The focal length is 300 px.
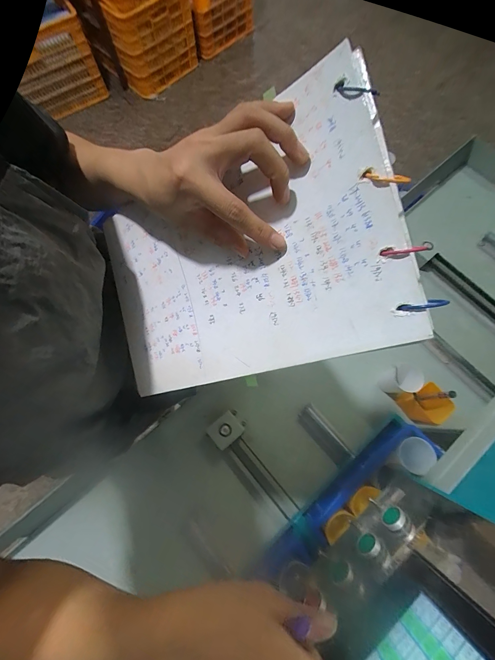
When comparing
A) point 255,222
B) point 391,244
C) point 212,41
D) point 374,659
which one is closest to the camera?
point 391,244

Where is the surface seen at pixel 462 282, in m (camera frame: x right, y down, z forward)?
(0.571, -0.125, 0.786)

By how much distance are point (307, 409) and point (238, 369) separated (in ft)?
1.607

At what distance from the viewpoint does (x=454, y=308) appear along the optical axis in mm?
797

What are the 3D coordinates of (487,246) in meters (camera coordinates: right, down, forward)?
(0.665, -0.231, 0.817)

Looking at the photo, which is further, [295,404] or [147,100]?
[147,100]

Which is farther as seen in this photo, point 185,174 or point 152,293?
point 152,293

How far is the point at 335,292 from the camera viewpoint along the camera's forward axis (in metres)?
0.216

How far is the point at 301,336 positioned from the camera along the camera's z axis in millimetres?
232

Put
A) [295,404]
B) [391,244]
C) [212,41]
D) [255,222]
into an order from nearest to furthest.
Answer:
[391,244]
[255,222]
[295,404]
[212,41]

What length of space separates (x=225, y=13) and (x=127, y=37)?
47.6 cm

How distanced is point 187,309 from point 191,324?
0.050ft

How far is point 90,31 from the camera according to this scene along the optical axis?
1462 mm

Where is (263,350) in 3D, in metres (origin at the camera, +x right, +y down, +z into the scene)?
(0.013, 0.018, 0.250)

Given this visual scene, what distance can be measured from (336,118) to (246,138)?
6.2 centimetres

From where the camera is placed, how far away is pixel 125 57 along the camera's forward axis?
1517 mm

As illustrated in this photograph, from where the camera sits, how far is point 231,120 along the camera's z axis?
0.660 feet

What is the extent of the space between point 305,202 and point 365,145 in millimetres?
51

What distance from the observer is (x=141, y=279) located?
32.4 cm

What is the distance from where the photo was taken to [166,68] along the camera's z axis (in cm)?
150.1

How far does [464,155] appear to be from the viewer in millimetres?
834

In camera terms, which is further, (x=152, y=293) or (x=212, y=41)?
(x=212, y=41)

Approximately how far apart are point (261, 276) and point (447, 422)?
58.5 cm
